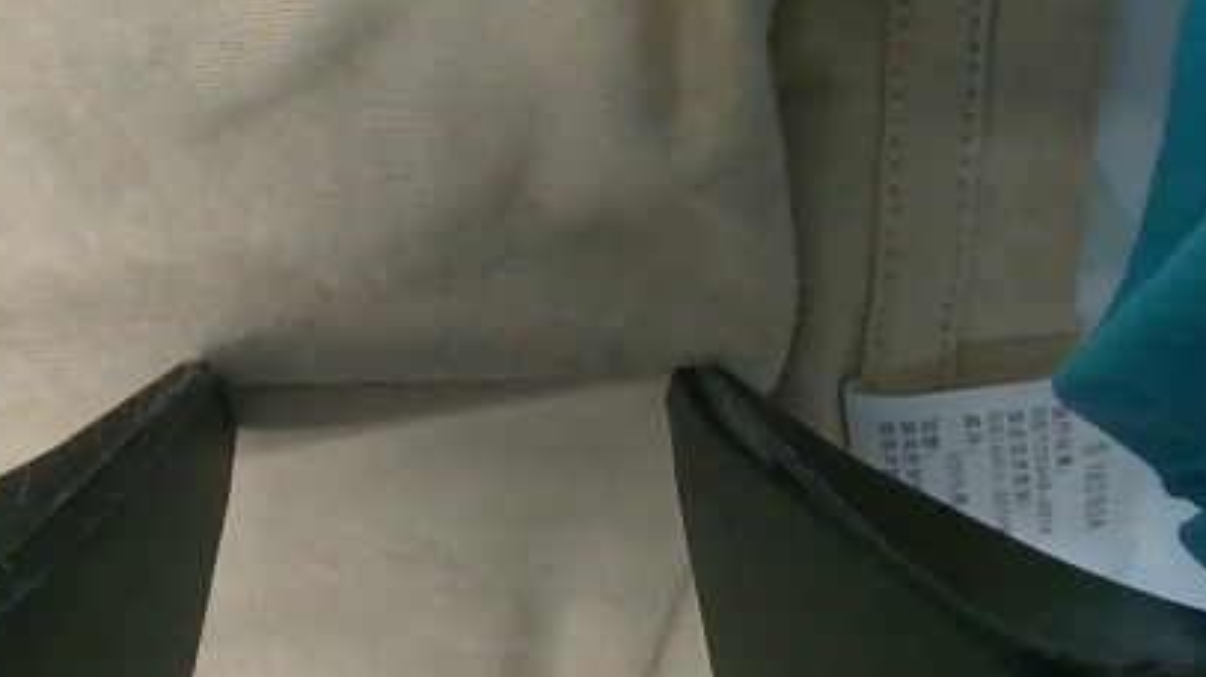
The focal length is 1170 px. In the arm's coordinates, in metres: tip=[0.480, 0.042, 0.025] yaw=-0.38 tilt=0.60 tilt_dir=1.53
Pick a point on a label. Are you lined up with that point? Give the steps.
Label: at (1005, 452)
Going straight down, the gripper lands at: (460, 366)
Offset right in the picture ≈ 0.069 m
Offset up in the picture ≈ -0.005 m
Picture right, in the arm's axes = (cos(yaw), sin(yaw)) = (cos(-0.38), sin(-0.38)) = (0.929, -0.371)
Picture up, in the arm's axes = (-sin(yaw), cos(yaw)) = (0.371, 0.929)
Move = offset right × picture right + offset up × picture up = 0.069 × (0.929, -0.371) + (-0.005) × (0.371, 0.929) = (0.062, -0.030) m
Goal = tip + move = (0.480, 0.042) + (0.062, -0.030) = (0.542, 0.012) m
Length of the move = √(0.062² + (-0.030)²) = 0.069 m
Lined up (within 0.02 m)? 0.069 ≥ 0.02, so no
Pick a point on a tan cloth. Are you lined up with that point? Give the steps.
Tan cloth: at (405, 66)
Going straight down, the gripper lands at: (460, 366)
Offset right in the picture ≈ -0.006 m
Offset up in the picture ≈ 0.040 m
Picture right, in the arm's axes = (cos(yaw), sin(yaw)) = (cos(-0.38), sin(-0.38)) = (0.929, -0.371)
Picture up, in the arm's axes = (-sin(yaw), cos(yaw)) = (0.371, 0.929)
Move = offset right × picture right + offset up × picture up = -0.006 × (0.929, -0.371) + 0.040 × (0.371, 0.929) = (0.009, 0.039) m
Goal = tip + move = (0.480, 0.042) + (0.009, 0.039) = (0.489, 0.081) m
Length of the move = √(0.009² + 0.039²) = 0.040 m
Lined up (within 0.02 m)? 0.040 ≥ 0.02, so no
